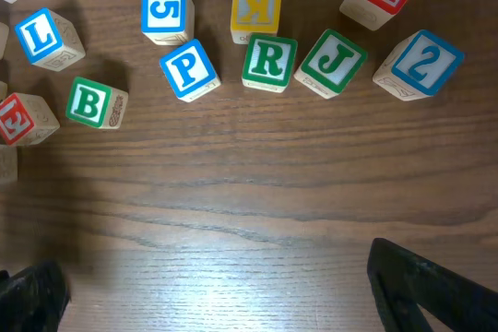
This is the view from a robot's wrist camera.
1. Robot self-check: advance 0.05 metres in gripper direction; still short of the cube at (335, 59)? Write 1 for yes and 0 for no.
1
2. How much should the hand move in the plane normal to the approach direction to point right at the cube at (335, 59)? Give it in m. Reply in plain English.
Needs 0.078 metres to the right and 0.054 metres up to point at the cube at (335, 59).
